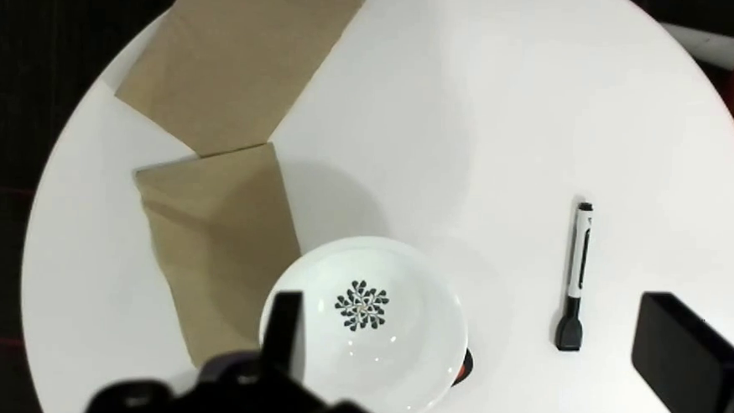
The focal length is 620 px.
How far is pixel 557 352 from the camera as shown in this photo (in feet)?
1.650

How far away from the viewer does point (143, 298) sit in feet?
1.537

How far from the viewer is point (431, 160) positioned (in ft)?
1.522

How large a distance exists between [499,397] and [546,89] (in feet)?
0.823

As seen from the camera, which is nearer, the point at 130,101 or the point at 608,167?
the point at 130,101

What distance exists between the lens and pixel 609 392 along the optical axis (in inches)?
20.23

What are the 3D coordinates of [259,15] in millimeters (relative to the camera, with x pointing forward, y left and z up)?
(435, 75, 132)

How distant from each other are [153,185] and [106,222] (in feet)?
0.152

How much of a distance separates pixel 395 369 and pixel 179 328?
172mm

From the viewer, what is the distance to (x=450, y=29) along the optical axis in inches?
17.53

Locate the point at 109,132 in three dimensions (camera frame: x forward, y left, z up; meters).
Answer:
(0.444, 0.186, 0.053)

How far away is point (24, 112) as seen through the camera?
114.2 centimetres

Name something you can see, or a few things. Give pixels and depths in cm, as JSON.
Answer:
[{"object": "table", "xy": [523, 101], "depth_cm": 45.9}, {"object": "bowl", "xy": [381, 343], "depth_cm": 48.4}, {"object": "marker", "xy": [575, 277], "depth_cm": 48.6}]

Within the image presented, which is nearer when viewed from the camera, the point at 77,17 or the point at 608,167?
the point at 608,167

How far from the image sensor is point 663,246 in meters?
0.489

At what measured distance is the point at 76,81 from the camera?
1.137m

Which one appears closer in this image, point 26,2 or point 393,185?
point 393,185

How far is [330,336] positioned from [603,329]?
0.733 ft
